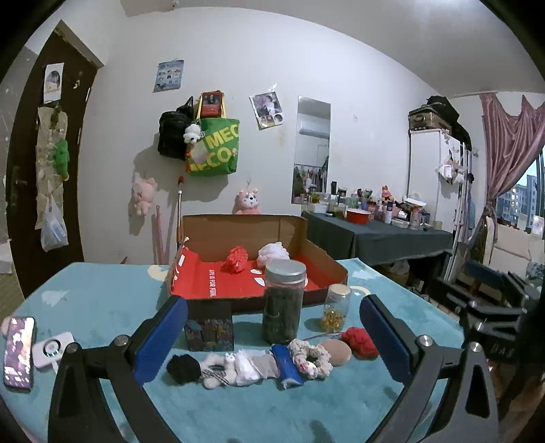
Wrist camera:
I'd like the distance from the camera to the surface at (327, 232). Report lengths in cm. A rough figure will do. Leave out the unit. 121
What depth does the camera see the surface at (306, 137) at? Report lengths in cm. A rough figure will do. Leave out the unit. 145
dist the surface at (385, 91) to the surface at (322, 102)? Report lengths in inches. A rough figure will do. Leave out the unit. 33
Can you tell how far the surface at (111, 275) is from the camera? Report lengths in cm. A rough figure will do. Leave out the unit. 42
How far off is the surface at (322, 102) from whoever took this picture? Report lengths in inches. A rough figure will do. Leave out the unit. 55
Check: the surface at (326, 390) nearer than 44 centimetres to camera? yes
